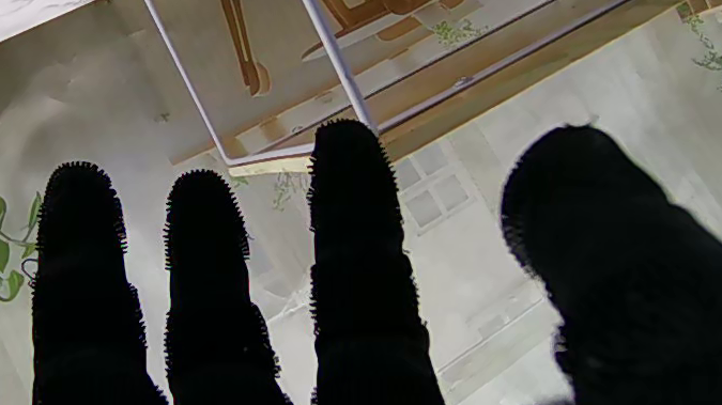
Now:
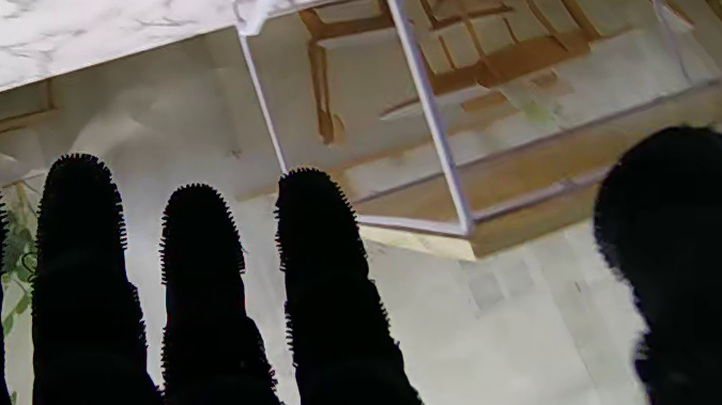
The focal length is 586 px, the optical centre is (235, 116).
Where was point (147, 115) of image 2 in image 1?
[66, 93]
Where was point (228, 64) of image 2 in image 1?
[141, 27]
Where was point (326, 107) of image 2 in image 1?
[248, 57]
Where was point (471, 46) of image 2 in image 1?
out of view
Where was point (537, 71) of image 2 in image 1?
out of view
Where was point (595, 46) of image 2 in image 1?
out of view
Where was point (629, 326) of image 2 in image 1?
hidden
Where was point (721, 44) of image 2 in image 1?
out of view
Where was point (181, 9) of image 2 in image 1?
out of view
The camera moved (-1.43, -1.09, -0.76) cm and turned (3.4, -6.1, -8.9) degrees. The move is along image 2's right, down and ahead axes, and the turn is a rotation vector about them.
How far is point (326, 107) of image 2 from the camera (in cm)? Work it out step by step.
In image 1: (248, 57)
Lens distortion: small
With the camera's turn undone = (248, 57) rotated by (-3.4, 6.1, 8.9) degrees = (317, 99)
Disparity in x = 317 - 326 = -9 px, too small to triangulate
Depth: about 78.7 cm
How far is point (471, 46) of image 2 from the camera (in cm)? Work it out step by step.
In image 1: out of view, so can't triangulate
Depth: about 84.2 cm
